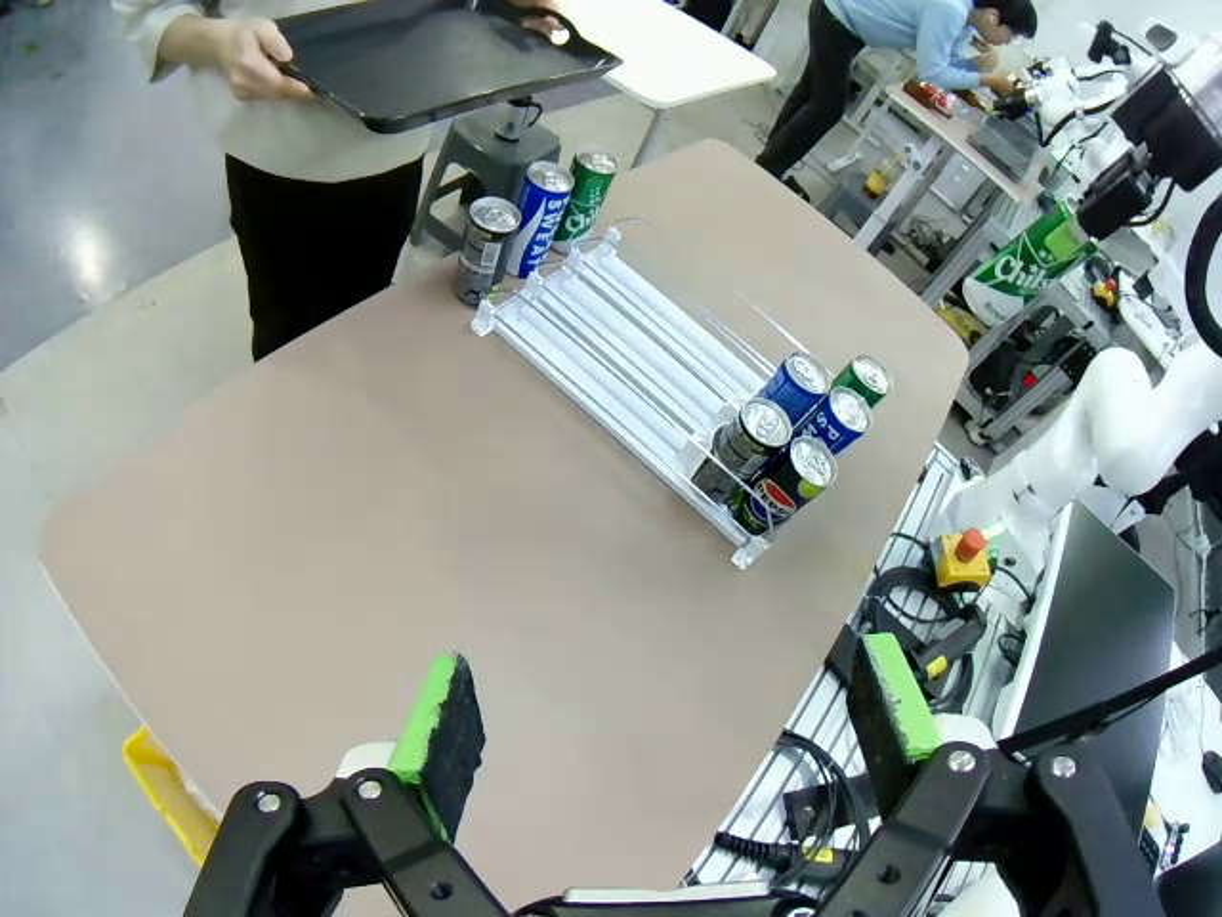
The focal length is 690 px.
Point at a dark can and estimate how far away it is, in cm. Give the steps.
Position in the image: (757, 434)
Endpoints: (720, 428), (761, 469)
Apparent size = √((761 − 720)² + (469 − 428)²) = 58 px
True size ≈ 5.3 cm
Distance from the camera = focal length × true size / apparent size = 690 × 5.3 / 58 = 63.1 cm
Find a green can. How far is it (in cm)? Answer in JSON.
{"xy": [592, 170], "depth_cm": 72.7}
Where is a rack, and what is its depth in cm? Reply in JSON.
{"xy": [659, 371], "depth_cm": 76.4}
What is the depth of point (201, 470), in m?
0.53
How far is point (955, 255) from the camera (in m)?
2.01
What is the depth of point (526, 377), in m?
0.70
